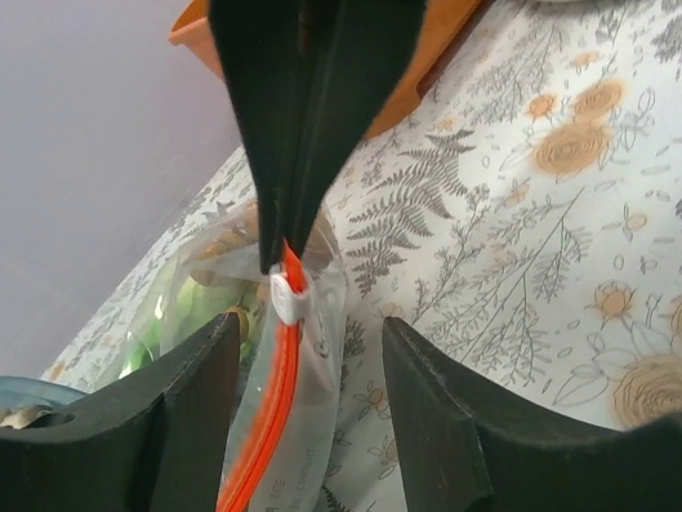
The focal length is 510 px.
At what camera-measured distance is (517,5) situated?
465mm

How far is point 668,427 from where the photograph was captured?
0.116ft

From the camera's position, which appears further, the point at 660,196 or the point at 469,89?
the point at 469,89

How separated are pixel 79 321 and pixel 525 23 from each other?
2.097 feet

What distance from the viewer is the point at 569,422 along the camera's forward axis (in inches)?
3.04

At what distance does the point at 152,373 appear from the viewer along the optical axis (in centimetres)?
9.5

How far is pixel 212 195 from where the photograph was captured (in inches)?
25.50

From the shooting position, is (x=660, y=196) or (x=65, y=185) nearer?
(x=660, y=196)

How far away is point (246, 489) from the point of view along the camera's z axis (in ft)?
0.609

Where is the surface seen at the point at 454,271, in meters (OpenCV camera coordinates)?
(0.071, 0.010, 0.322)

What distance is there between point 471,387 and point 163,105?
0.653 metres

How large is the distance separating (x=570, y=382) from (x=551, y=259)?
7.4 cm

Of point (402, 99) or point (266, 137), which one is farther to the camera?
point (402, 99)

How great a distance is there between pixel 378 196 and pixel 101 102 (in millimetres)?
404

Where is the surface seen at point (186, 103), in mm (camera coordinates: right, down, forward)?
(-206, -202, 665)

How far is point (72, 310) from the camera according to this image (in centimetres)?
66.8

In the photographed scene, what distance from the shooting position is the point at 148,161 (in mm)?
663

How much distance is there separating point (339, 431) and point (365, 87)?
22.7cm

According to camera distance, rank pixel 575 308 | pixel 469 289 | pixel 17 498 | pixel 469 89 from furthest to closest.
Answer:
pixel 469 89 → pixel 469 289 → pixel 575 308 → pixel 17 498

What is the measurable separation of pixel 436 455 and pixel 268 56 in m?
0.095

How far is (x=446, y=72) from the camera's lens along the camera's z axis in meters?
0.472

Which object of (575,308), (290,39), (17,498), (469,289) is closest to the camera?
(17,498)

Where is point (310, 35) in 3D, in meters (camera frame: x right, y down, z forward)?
(-0.007, -0.053, 0.121)
